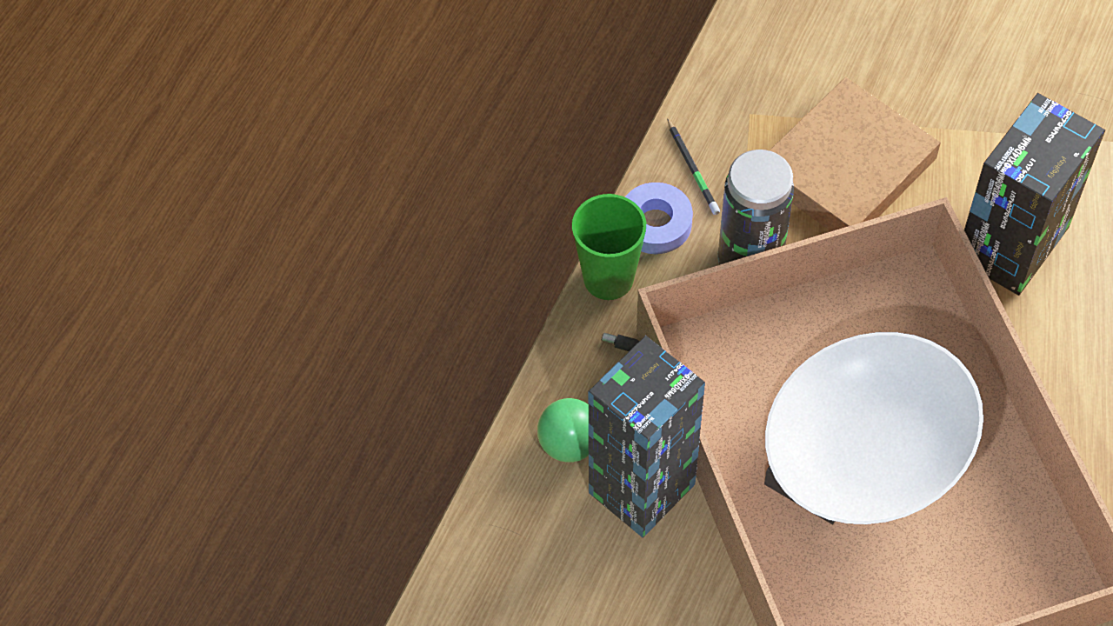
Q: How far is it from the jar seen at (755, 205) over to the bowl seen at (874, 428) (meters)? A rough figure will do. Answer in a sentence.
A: Taking depth into account, the jar seen at (755, 205) and the bowl seen at (874, 428) are 0.2 meters apart.
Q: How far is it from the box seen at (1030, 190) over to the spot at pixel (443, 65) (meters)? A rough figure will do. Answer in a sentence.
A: Taking depth into account, the box seen at (1030, 190) and the spot at pixel (443, 65) are 1.4 meters apart.
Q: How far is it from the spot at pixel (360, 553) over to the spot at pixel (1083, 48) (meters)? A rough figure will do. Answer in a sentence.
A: Taking depth into account, the spot at pixel (360, 553) and the spot at pixel (1083, 48) are 1.1 meters apart.
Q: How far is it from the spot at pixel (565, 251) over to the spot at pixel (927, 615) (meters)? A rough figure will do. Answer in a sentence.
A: Taking depth into account, the spot at pixel (565, 251) and the spot at pixel (927, 615) are 1.2 meters apart.
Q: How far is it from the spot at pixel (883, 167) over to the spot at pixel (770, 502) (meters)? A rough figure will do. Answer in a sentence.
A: Taking depth into account, the spot at pixel (883, 167) and the spot at pixel (770, 502) are 0.4 meters apart.
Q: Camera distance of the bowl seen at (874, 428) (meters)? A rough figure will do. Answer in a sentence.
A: Looking through the camera, the bowl seen at (874, 428) is about 1.8 meters away.
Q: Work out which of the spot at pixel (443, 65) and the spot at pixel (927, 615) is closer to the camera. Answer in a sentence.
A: Of the spot at pixel (927, 615) and the spot at pixel (443, 65), the one nearer the lens is the spot at pixel (927, 615).
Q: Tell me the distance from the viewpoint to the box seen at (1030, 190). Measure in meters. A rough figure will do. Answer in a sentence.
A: Along the camera's viewing axis, the box seen at (1030, 190) is 1.8 meters out.
